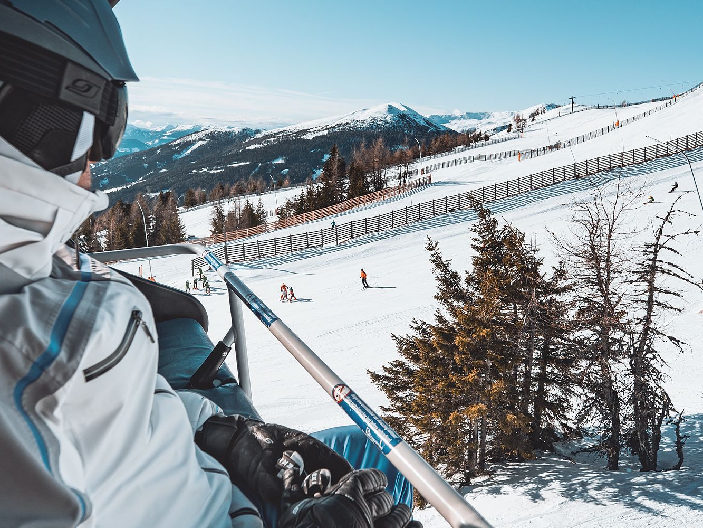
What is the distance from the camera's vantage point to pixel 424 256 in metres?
31.6

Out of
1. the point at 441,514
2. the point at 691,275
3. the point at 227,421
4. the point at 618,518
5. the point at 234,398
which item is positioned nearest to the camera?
the point at 441,514

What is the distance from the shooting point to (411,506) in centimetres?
270

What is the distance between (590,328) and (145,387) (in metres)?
12.3

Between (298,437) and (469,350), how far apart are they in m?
10.3

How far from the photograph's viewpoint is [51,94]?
4.99 feet

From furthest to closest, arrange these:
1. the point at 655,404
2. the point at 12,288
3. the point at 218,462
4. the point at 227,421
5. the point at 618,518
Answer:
the point at 655,404
the point at 618,518
the point at 227,421
the point at 218,462
the point at 12,288

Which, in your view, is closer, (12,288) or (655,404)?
(12,288)

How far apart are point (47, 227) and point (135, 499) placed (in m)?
0.63

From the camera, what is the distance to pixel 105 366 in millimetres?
1217

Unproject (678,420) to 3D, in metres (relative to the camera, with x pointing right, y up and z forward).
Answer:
(6.15, -2.95, 12.11)

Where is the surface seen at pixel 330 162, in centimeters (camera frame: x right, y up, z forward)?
(-219, 1085, 6918)

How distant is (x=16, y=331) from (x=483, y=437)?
38.5ft

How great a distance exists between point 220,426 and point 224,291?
28072 millimetres

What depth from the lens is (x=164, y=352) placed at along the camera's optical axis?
3.86m

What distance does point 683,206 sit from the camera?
33.8m

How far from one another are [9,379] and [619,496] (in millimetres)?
10588

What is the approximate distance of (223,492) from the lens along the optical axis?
6.65 ft

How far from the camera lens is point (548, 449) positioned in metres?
14.1

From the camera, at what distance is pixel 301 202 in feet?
221

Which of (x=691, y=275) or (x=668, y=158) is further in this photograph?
(x=668, y=158)

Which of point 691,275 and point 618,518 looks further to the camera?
point 691,275

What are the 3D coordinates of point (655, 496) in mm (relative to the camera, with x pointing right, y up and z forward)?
(4630, -3534, 9803)
